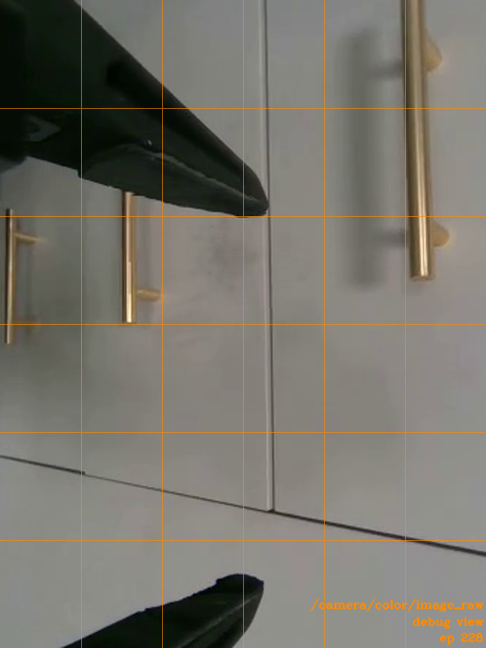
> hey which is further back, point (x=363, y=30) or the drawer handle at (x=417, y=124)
point (x=363, y=30)
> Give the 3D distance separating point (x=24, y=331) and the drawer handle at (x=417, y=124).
44.0 cm
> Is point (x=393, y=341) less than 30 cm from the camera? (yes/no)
yes
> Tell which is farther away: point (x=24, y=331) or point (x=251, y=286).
point (x=24, y=331)
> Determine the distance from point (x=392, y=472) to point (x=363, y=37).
20.8 cm
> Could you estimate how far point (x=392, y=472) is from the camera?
22.2 cm
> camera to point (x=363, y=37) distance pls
24.3 cm
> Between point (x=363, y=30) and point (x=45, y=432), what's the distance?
42.6 cm
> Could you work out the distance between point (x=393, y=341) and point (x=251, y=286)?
9.5 cm
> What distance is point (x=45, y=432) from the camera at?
47.5 cm
